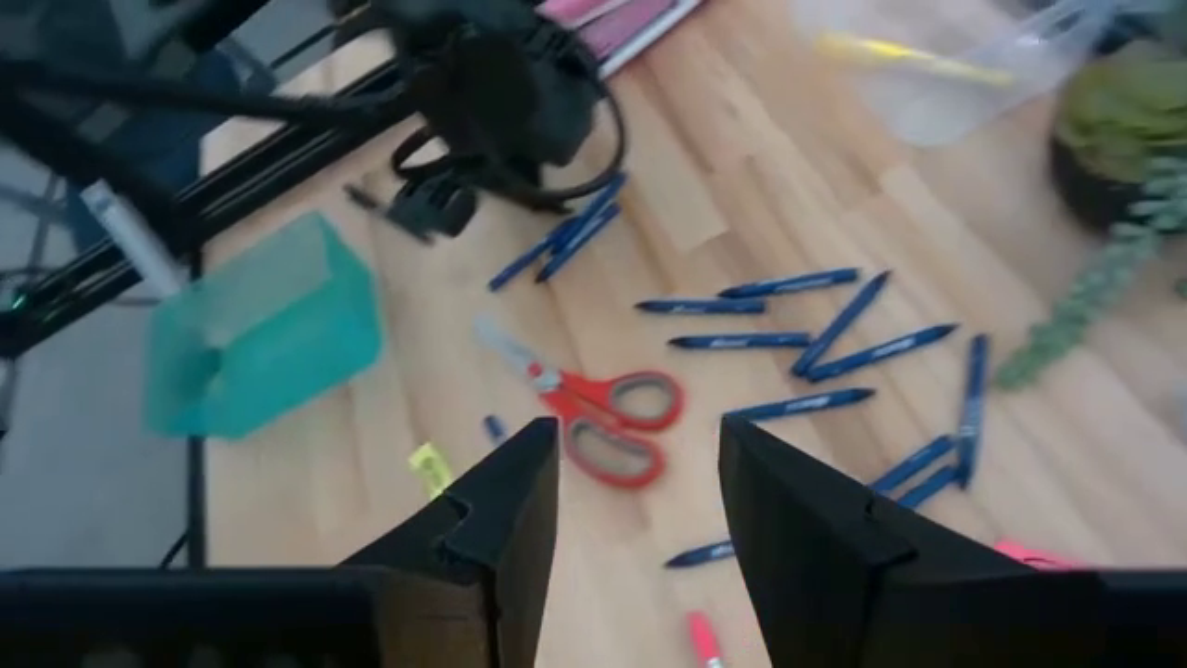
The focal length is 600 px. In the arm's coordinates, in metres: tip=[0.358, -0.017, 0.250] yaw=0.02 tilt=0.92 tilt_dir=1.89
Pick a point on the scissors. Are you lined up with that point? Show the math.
Scissors: at (620, 457)
Spot straight below the gripper: (780, 590)
Error right in the picture ≈ -0.085 m
Error up in the picture ≈ 0.081 m
Picture right, in the arm's axes = (cos(yaw), sin(yaw)) = (cos(0.02), sin(0.02)) = (1.000, 0.020)
Picture up, in the arm's axes = (-sin(yaw), cos(yaw)) = (-0.020, 1.000)
Move = error right * picture right + error up * picture up = -0.085 * (1.000, 0.020) + 0.081 * (-0.020, 1.000) = (-0.087, 0.079) m
Target = tip + move = (0.358, -0.017) + (-0.087, 0.079) = (0.271, 0.062) m
Distance to move = sqrt((-0.087)^2 + 0.079^2) = 0.118 m
Lined up (within 0.02 m)? 0.118 >= 0.02, so no
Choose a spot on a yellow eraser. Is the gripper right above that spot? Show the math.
Yellow eraser: at (427, 461)
Spot straight below the gripper: (780, 590)
Error right in the picture ≈ -0.224 m
Error up in the picture ≈ 0.093 m
Picture right, in the arm's axes = (cos(yaw), sin(yaw)) = (cos(0.02), sin(0.02)) = (1.000, 0.020)
Picture up, in the arm's axes = (-sin(yaw), cos(yaw)) = (-0.020, 1.000)
Move = error right * picture right + error up * picture up = -0.224 * (1.000, 0.020) + 0.093 * (-0.020, 1.000) = (-0.226, 0.089) m
Target = tip + move = (0.358, -0.017) + (-0.226, 0.089) = (0.132, 0.072) m
Distance to move = sqrt((-0.226)^2 + 0.089^2) = 0.243 m
Lined up (within 0.02 m)? 0.243 >= 0.02, so no
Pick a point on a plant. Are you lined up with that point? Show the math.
Plant: at (1160, 210)
Spot straight below the gripper: (780, 590)
Error right in the picture ≈ 0.203 m
Error up in the picture ≈ 0.154 m
Picture right, in the arm's axes = (cos(yaw), sin(yaw)) = (cos(0.02), sin(0.02)) = (1.000, 0.020)
Picture up, in the arm's axes = (-sin(yaw), cos(yaw)) = (-0.020, 1.000)
Move = error right * picture right + error up * picture up = 0.203 * (1.000, 0.020) + 0.154 * (-0.020, 1.000) = (0.200, 0.158) m
Target = tip + move = (0.358, -0.017) + (0.200, 0.158) = (0.558, 0.141) m
Distance to move = sqrt(0.200^2 + 0.158^2) = 0.255 m
Lined up (within 0.02 m)? 0.255 >= 0.02, so no
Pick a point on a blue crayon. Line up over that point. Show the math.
Blue crayon: at (835, 277)
Spot straight below the gripper: (780, 590)
Error right in the picture ≈ 0.062 m
Error up in the picture ≈ 0.180 m
Picture right, in the arm's axes = (cos(yaw), sin(yaw)) = (cos(0.02), sin(0.02)) = (1.000, 0.020)
Picture up, in the arm's axes = (-sin(yaw), cos(yaw)) = (-0.020, 1.000)
Move = error right * picture right + error up * picture up = 0.062 * (1.000, 0.020) + 0.180 * (-0.020, 1.000) = (0.058, 0.181) m
Target = tip + move = (0.358, -0.017) + (0.058, 0.181) = (0.416, 0.164) m
Distance to move = sqrt(0.058^2 + 0.181^2) = 0.190 m
Lined up to begin with (within 0.02 m)? 0.190 >= 0.02, so no
